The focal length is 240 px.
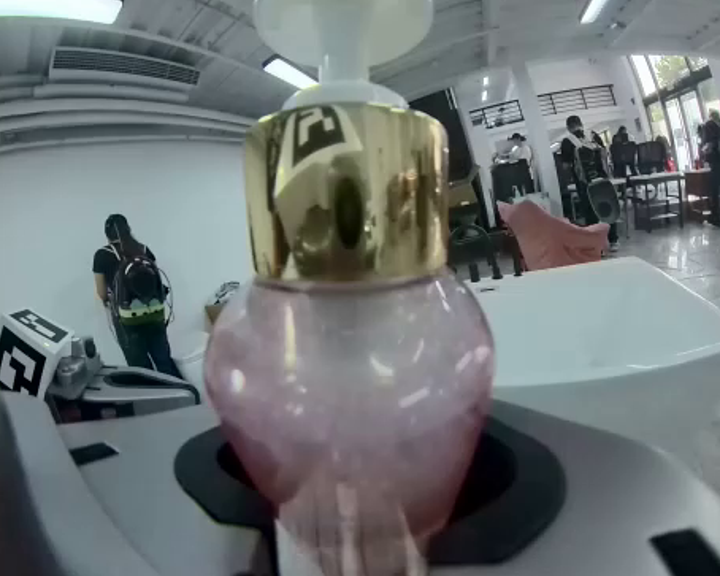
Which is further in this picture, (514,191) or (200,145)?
(514,191)

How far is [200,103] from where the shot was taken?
81.85 inches

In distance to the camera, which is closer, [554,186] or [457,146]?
[554,186]

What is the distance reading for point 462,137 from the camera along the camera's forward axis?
3.913m

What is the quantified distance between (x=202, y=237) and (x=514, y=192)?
4.001 meters

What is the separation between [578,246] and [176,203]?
143.60 inches

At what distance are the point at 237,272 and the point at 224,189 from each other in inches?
41.70

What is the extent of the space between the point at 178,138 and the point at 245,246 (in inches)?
59.62

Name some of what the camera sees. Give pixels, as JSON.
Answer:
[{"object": "bottle", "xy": [349, 400]}]

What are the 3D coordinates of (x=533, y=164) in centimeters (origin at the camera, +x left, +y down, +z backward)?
(-259.9, -182.9, -280.0)

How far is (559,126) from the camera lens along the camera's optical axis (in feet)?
15.817

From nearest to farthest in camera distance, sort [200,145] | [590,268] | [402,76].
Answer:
[590,268] → [200,145] → [402,76]

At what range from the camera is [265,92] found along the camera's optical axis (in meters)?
2.341

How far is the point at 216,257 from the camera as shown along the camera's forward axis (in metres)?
2.534

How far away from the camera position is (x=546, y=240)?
4.419 ft

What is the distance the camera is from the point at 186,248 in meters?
2.241

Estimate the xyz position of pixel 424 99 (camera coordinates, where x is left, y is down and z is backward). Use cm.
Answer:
(-106.1, -318.1, -326.4)

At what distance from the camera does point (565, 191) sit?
252.2 centimetres
